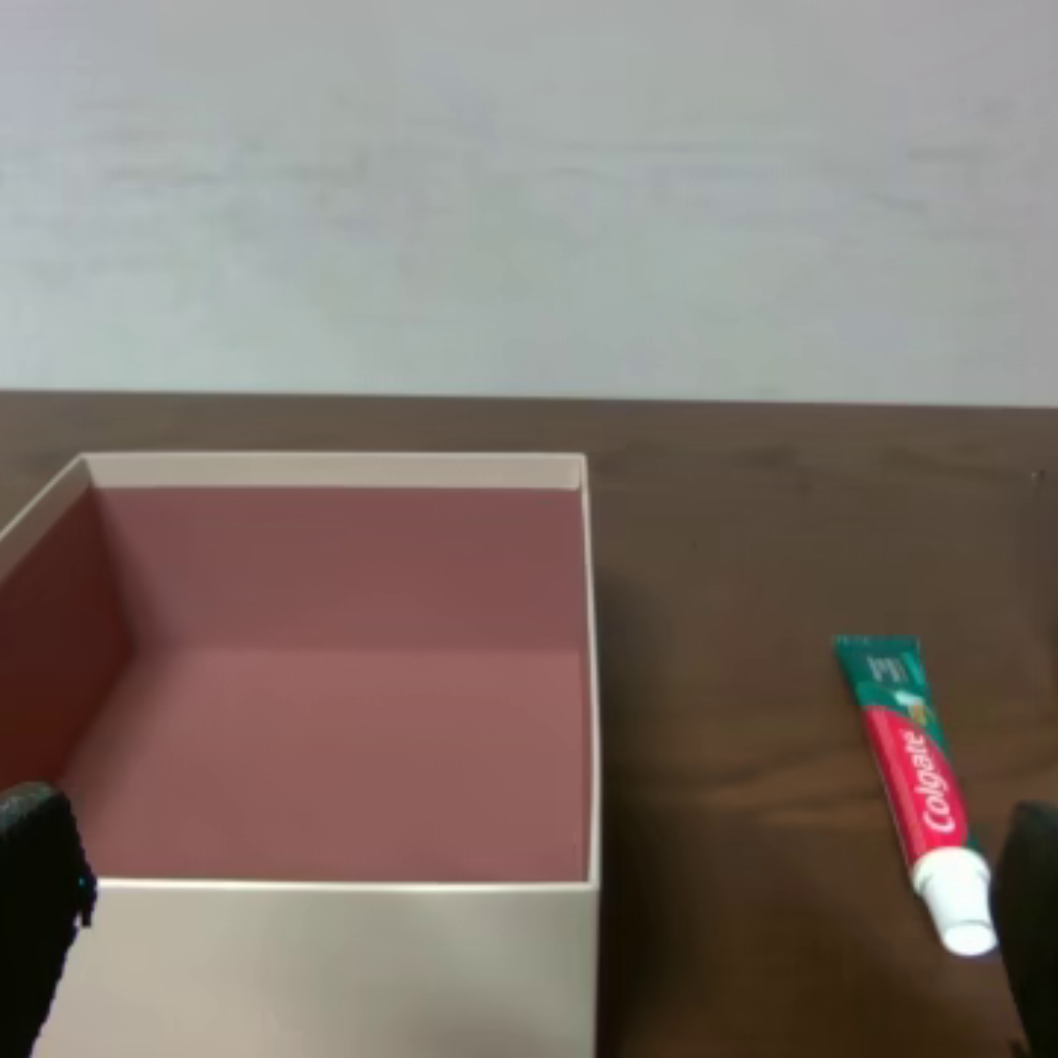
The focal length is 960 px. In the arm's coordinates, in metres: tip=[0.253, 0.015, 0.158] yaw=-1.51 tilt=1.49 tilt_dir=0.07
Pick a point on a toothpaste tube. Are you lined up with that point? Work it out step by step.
Toothpaste tube: pixel (880, 659)
Where the gripper would land if lowered straight down: below the image
Offset right in the image ≈ 0.128 m
Offset up in the image ≈ 0.234 m
Image right, in the arm's axes = (cos(yaw), sin(yaw)) = (cos(-1.51), sin(-1.51)) = (0.061, -0.998)
Image up, in the arm's axes = (-sin(yaw), cos(yaw)) = (0.998, 0.061)
Move = offset right × image right + offset up × image up = 0.128 × (0.061, -0.998) + 0.234 × (0.998, 0.061) = (0.241, -0.113) m
Goal = tip + move = (0.253, 0.015) + (0.241, -0.113) = (0.494, -0.098) m
Distance to move = √(0.241² + (-0.113)²) = 0.266 m
Lined up (within 0.02 m)? 0.266 ≥ 0.02, so no
